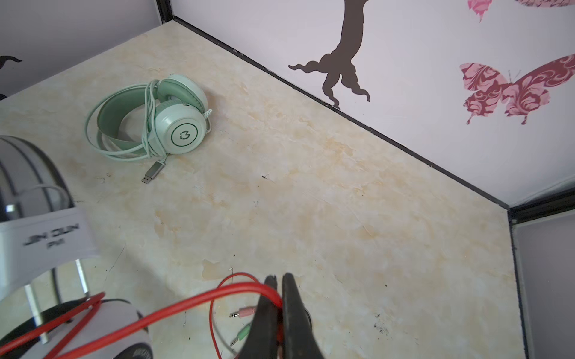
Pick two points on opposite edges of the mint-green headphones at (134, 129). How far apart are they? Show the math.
Actual span ≈ 24.2 cm
Endpoints: (94, 148), (206, 97)
Apparent span = √((206 - 94)² + (148 - 97)²) = 123 px
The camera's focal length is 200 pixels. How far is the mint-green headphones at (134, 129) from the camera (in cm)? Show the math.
Depth = focal length · actual span / apparent span = 200 · 24.2 / 123 = 39.3 cm
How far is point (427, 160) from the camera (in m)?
0.587
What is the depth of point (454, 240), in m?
0.451
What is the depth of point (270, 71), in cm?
65.1
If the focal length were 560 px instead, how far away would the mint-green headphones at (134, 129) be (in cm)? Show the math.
Depth = focal length · actual span / apparent span = 560 · 24.2 / 123 = 110.2 cm
